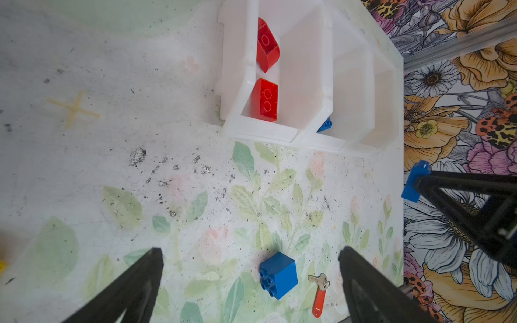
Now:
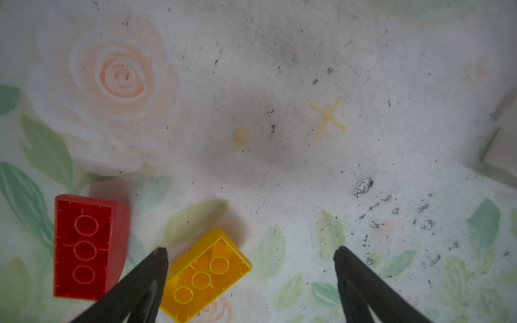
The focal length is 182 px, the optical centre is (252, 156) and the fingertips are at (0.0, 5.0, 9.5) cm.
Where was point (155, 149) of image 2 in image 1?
out of view
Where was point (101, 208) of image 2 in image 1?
out of view
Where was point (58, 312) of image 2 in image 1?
out of view
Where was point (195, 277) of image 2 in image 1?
out of view
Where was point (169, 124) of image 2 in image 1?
out of view
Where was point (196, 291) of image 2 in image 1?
out of view
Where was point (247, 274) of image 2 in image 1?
[32, 286]
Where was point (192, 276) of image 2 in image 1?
out of view
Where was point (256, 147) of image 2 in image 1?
out of view
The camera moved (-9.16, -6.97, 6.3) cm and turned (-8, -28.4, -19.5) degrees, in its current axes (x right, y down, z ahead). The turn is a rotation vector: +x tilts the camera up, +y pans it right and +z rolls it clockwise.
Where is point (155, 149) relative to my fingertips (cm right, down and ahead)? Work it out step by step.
In image 1: out of view, so can't triangulate
Estimated depth ≈ 12.3 cm
Right of the camera = (x - centre x) × depth / focal length = (155 - 252) × 12.3 / 182 = -6.6 cm
Down from the camera = (y - centre y) × depth / focal length = (149 - 156) × 12.3 / 182 = -0.5 cm
From the fingertips = (right, down, depth) - fingertips = (-6.6, -0.5, 12.3) - (0.0, 5.0, 9.5) = (-6.6, -5.5, 2.8) cm
If I closed now, would that point be between the fingertips? no
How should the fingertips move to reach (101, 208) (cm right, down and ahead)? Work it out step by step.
In image 1: out of view, so can't triangulate
Estimated depth ≈ 10.7 cm
Right of the camera ≈ -8.9 cm
Down from the camera ≈ 2.9 cm
From the fingertips = (right, down, depth) - fingertips = (-8.9, 2.9, 10.7) - (0.0, 5.0, 9.5) = (-8.9, -2.1, 1.2) cm
If I closed now, would that point be between the fingertips? no
